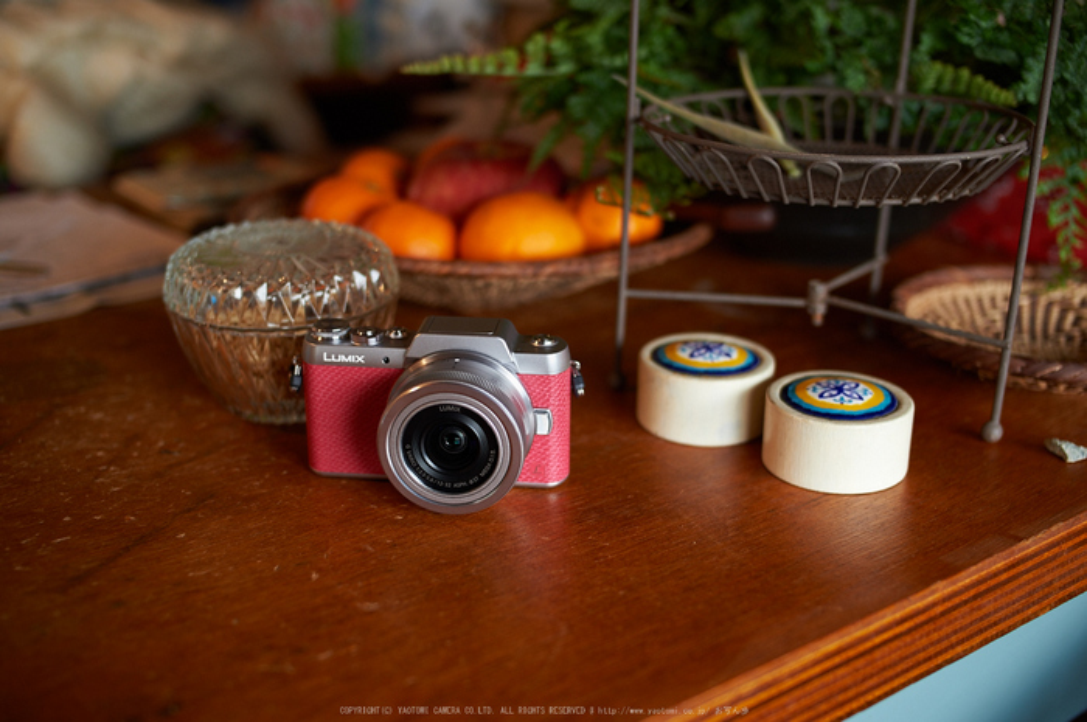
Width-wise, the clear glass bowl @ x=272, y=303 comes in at 99 mm.
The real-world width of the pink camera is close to 103 mm.
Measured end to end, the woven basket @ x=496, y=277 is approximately 241 mm.
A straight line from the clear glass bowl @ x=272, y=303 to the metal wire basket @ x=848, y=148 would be 291 mm long.
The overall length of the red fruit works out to 87 mm.
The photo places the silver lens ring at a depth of 504 mm.
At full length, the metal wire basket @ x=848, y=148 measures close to 181 mm.
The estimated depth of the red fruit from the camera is 738 mm.
